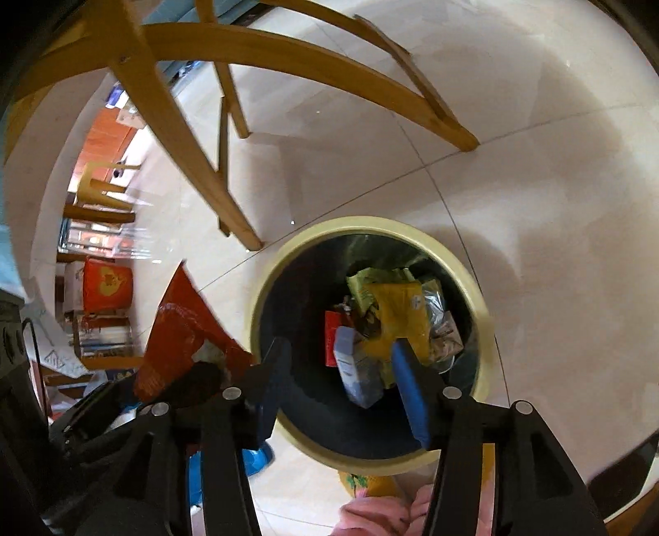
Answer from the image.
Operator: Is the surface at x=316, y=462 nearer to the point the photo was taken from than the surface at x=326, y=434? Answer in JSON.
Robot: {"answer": false}
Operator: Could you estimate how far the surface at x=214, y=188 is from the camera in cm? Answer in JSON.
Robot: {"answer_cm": 31.9}
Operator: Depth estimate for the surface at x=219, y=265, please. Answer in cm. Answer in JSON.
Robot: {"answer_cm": 67.8}
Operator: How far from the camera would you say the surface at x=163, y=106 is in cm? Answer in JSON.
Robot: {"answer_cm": 15.8}
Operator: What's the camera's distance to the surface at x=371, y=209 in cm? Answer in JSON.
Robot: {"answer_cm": 49.3}
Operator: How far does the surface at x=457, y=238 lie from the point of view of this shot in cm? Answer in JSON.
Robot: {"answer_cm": 42.3}
